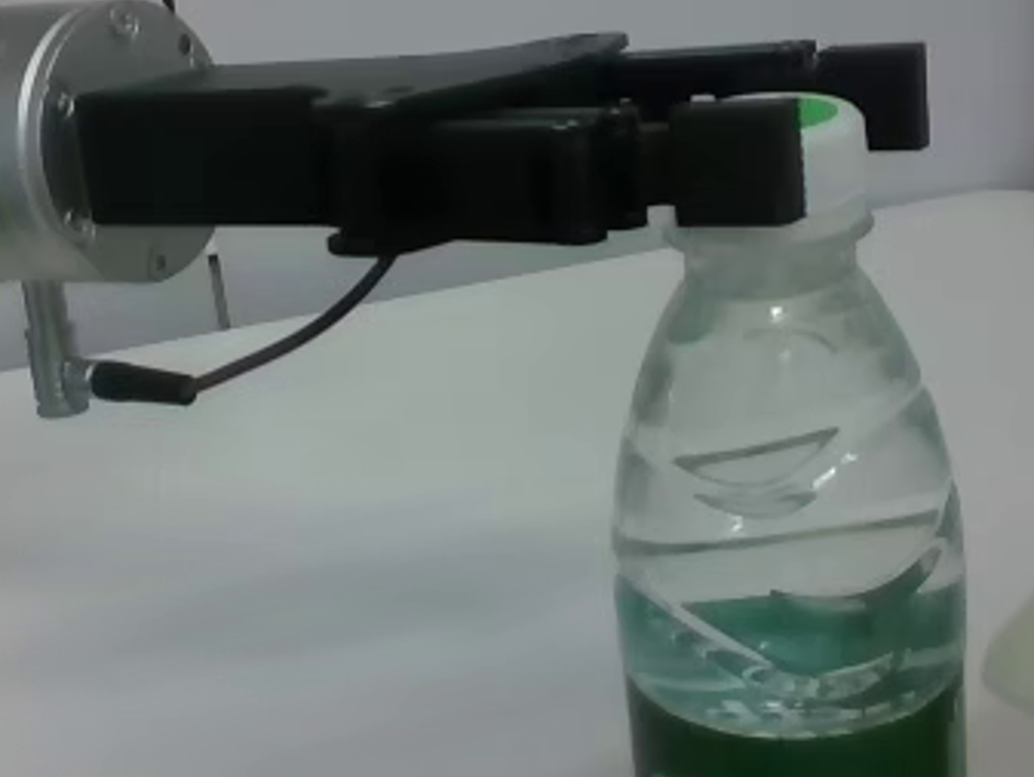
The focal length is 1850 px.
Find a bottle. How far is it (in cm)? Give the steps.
Pixel: (787, 514)
Endpoints: (618, 584), (962, 578)
Apparent size = √((962 − 618)² + (584 − 578)²) = 344 px
True size ≈ 5.7 cm
Depth = focal length × true size ÷ apparent size = 1850 × 5.7 ÷ 344 = 30.7 cm
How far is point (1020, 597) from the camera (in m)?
0.497
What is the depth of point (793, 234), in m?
0.286
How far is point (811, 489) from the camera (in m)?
0.296
